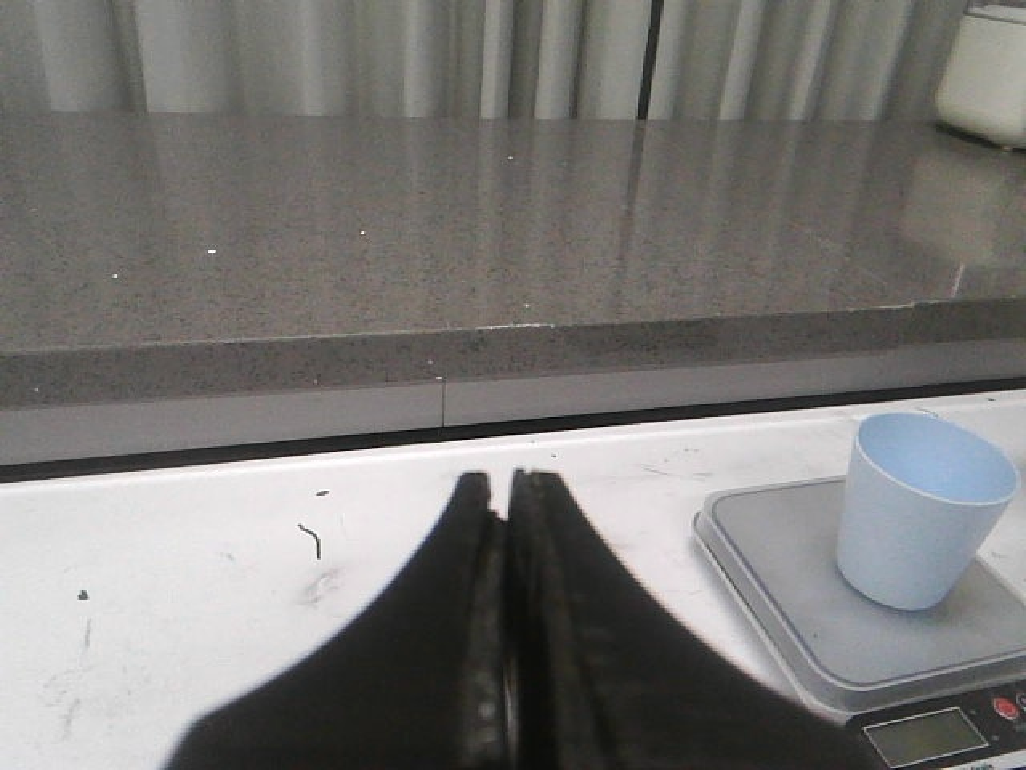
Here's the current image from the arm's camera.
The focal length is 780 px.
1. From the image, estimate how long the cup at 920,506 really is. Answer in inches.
Approximately 3.9 in
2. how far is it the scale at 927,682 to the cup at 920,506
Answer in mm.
Approximately 89 mm
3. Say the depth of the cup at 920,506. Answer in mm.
Approximately 370 mm
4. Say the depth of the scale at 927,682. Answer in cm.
Approximately 38.3 cm
